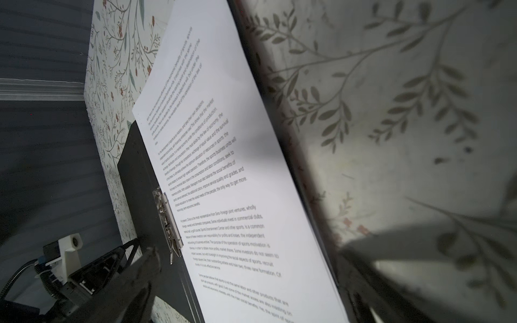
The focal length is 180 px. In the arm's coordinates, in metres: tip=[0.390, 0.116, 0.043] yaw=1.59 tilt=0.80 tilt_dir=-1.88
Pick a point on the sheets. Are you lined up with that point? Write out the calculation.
Sheets: pixel (223, 168)
Where the gripper would land if lowered straight down: (282, 231)
Error right in the image ≈ -0.055 m
Error up in the image ≈ 0.029 m
Image right, in the arm's axes = (cos(yaw), sin(yaw)) = (cos(1.59), sin(1.59)) = (-0.019, 1.000)
Image up, in the arm's axes = (-sin(yaw), cos(yaw)) = (-1.000, -0.019)
Move = error right · image right + error up · image up = -0.055 · (-0.019, 1.000) + 0.029 · (-1.000, -0.019) = (-0.028, -0.056) m
Goal = tip + move = (0.390, 0.116) + (-0.028, -0.056) = (0.362, 0.060) m
Length of the move = √((-0.028)² + (-0.056)²) = 0.063 m
Lined up (within 0.02 m)? 0.063 ≥ 0.02, so no
